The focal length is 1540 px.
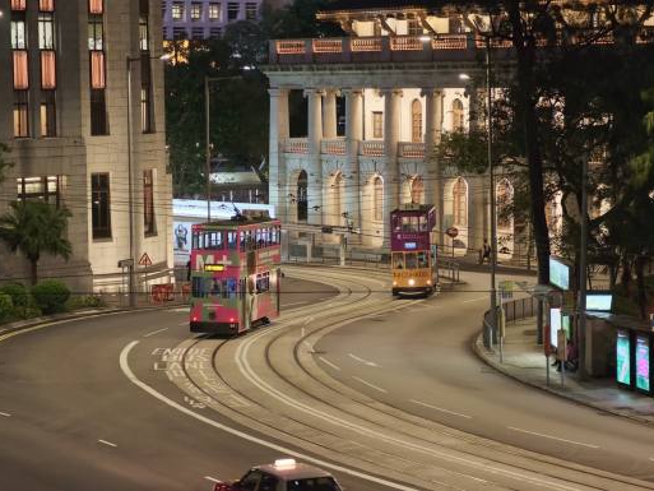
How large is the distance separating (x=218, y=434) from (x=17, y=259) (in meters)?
38.7

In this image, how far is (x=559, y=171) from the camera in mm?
62863

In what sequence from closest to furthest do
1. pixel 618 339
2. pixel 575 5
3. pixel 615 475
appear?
pixel 615 475 → pixel 618 339 → pixel 575 5

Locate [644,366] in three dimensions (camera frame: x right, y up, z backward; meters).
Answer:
(10.33, -3.94, -50.02)

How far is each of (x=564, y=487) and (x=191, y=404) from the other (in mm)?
15888

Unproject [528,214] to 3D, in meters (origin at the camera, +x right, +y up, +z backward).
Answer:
(9.49, 1.44, -72.43)

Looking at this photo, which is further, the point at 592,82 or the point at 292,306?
the point at 292,306

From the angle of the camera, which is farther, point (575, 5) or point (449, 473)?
point (575, 5)

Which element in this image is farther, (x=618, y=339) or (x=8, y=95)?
(x=8, y=95)

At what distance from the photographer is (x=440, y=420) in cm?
4571

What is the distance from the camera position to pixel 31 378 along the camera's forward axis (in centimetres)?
5304

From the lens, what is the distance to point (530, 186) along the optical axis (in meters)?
64.0

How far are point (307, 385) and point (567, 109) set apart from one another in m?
17.1

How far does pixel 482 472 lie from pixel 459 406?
35.5ft

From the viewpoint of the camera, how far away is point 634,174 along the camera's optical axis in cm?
5083

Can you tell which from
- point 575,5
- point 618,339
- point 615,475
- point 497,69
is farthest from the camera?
point 497,69

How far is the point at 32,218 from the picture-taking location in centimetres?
7446

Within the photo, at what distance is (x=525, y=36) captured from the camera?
6293cm

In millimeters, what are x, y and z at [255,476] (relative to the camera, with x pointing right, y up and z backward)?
(-1386, -4479, -29845)

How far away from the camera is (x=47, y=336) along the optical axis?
6445 cm

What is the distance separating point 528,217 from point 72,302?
22414mm

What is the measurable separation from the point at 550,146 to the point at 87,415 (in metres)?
25.3

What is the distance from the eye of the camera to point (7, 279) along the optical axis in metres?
78.7
